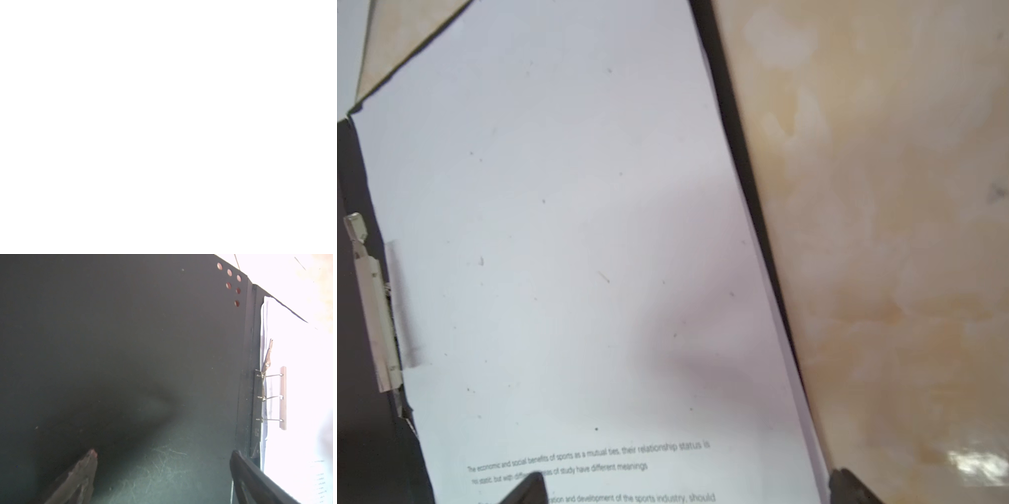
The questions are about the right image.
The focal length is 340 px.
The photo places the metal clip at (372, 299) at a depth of 8.1in.
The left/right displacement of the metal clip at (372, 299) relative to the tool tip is 7.6in left.
